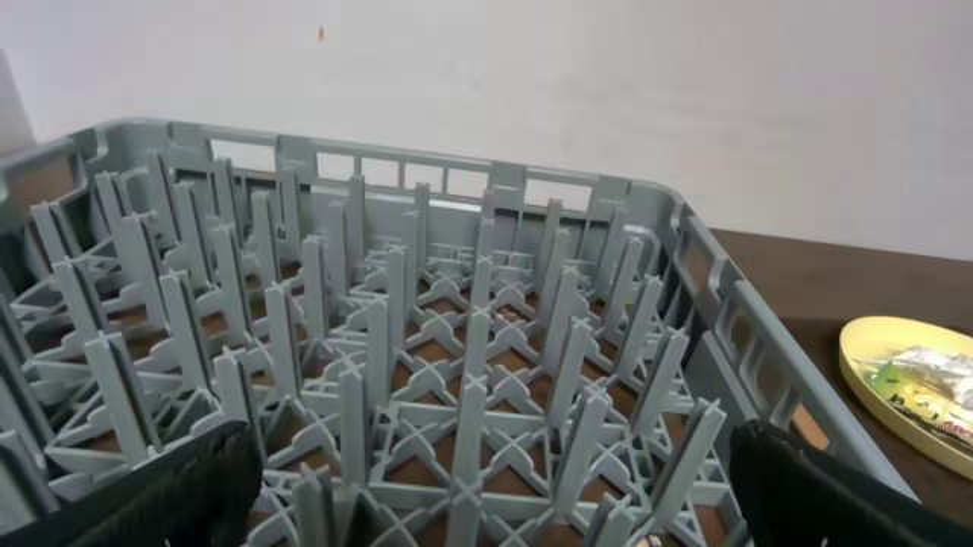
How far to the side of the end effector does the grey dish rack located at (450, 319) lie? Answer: 0.030m to the left
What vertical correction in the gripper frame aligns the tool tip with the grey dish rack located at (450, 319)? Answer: 0.124m down
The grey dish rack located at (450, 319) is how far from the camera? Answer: 0.375m
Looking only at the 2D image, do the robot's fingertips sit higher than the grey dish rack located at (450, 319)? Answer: no
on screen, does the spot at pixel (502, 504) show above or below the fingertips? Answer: below
